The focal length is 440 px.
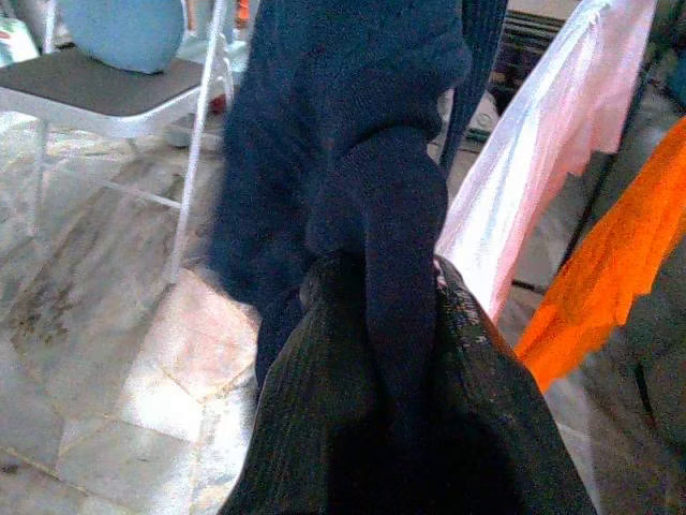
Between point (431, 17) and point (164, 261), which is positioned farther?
point (164, 261)

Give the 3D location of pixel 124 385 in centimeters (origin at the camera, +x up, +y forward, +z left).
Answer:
(-26.1, 84.2, 42.3)

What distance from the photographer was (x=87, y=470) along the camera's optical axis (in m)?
0.74

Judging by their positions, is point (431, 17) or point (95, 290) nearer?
point (431, 17)

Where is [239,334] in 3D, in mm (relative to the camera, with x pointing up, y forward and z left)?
(-182, 953, 226)

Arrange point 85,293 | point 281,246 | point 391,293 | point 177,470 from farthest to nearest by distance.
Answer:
point 85,293 → point 177,470 → point 281,246 → point 391,293

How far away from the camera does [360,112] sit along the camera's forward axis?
0.08 meters

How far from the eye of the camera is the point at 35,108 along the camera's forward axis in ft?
2.69

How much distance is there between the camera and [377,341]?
62mm

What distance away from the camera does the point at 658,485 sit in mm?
841

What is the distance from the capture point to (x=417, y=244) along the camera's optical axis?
2.59 inches

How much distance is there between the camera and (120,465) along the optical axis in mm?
747

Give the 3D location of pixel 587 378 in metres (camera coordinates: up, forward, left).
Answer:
(-0.293, 0.999, -0.565)

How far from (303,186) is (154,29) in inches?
38.23

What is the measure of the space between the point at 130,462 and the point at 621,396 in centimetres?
101.6

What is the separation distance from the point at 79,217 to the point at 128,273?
0.863ft

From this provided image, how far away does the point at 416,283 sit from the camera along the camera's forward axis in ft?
0.21

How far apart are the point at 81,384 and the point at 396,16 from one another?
95.8cm

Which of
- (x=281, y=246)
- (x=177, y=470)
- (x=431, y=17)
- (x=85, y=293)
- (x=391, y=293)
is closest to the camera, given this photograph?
(x=391, y=293)

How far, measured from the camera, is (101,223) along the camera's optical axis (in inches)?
45.24

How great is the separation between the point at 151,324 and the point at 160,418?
219mm

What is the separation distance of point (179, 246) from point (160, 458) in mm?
458
